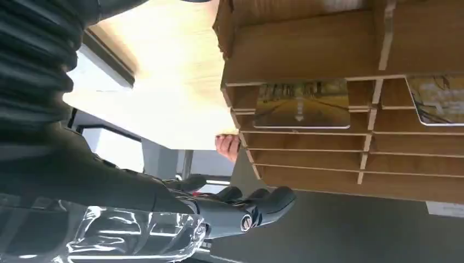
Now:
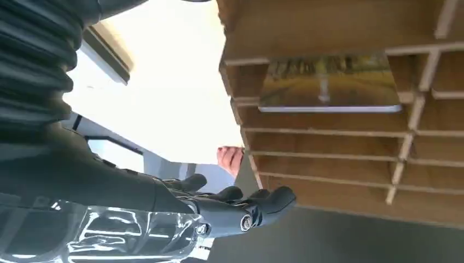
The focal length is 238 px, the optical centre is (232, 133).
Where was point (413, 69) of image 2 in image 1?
[367, 88]
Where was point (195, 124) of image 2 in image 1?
[194, 116]
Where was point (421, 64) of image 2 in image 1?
[372, 86]
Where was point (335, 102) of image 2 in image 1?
[307, 121]
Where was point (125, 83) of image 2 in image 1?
[131, 86]
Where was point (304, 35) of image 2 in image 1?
[286, 63]
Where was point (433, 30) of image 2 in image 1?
[377, 64]
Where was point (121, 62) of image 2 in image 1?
[126, 68]
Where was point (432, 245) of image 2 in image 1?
[398, 214]
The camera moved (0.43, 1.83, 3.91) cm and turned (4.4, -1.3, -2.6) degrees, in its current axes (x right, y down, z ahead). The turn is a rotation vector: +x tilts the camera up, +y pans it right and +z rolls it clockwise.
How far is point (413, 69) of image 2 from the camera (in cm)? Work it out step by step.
In image 1: (367, 88)
Lens distortion: small
Without the rotation = (367, 88) rotated by (-4.4, 1.3, 2.6) degrees = (374, 112)
Shift in y = 112 - 69 = 43 px
Pixels from centre = 112 - 133 = -21 px
Depth = (focal length * move down - pixels from centre * move ahead) / shift = (238 * 1.83 - (-21) * 3.91) / 43 = (435.54 - (-82.11)) / 43 = 517.65 / 43 = 12.0 cm
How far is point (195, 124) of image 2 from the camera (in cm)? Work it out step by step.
In image 1: (194, 116)
Lens distortion: small
Without the rotation = (194, 116) rotated by (-4.4, 1.3, 2.6) degrees = (200, 133)
Shift in y = 133 - 124 = 9 px, too small to triangulate
Depth ~ 45.8 cm
